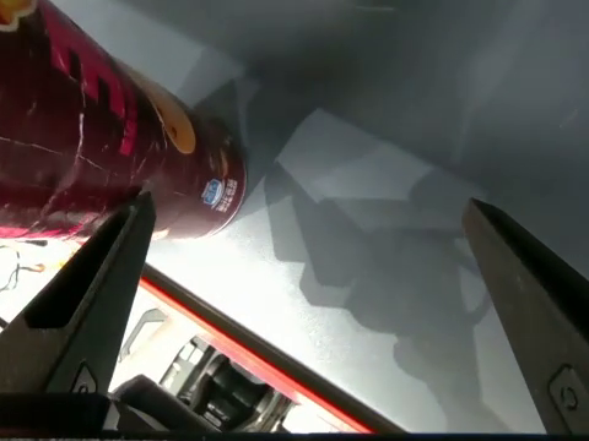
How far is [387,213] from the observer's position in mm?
208

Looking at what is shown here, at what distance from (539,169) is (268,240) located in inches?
5.57

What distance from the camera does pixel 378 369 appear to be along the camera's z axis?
20.3 centimetres

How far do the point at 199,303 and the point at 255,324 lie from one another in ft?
0.12

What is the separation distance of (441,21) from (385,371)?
0.604 ft

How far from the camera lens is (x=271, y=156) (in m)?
0.22

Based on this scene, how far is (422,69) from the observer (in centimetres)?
20.9

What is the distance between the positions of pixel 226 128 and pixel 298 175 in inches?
1.85

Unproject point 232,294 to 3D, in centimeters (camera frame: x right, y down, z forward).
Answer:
(-3.5, 4.2, 22.2)

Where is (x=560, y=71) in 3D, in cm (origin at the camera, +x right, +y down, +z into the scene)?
(13.1, -7.4, 19.8)

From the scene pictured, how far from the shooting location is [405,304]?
0.665 feet

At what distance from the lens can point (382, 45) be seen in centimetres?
21.4

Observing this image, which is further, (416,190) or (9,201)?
(416,190)

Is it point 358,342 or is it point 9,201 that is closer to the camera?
point 9,201

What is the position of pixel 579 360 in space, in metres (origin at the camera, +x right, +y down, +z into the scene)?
(0.053, 0.026, 0.075)

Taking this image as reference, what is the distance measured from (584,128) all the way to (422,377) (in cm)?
14.6

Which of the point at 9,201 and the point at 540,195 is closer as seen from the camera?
the point at 9,201

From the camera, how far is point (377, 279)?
0.677 feet

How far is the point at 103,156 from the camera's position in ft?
0.35

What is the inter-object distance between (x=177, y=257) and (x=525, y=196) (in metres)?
0.19

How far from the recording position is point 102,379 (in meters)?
0.09
